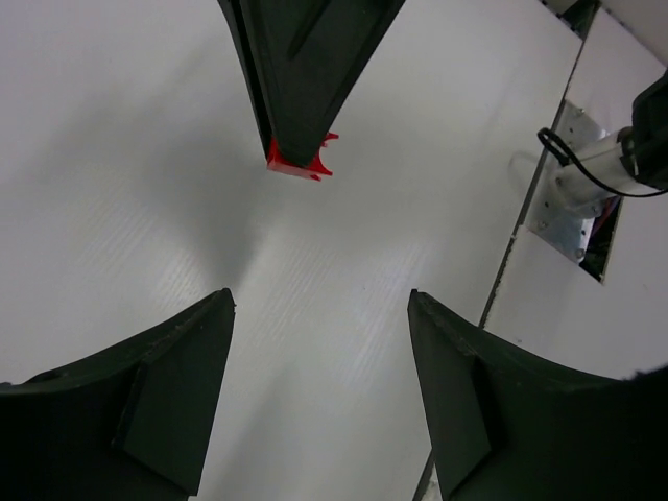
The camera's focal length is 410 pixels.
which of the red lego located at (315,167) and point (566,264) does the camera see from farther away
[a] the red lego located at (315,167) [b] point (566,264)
b

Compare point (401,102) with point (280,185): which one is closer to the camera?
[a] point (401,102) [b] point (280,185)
b

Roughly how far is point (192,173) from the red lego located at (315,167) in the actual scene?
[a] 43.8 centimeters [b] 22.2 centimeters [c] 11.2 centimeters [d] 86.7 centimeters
b

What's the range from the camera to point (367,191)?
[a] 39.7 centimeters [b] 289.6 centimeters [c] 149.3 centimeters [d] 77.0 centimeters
a

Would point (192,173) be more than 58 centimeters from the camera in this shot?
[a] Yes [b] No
b

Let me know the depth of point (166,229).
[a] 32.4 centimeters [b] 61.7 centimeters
a

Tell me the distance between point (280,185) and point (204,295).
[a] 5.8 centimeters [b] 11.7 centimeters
b

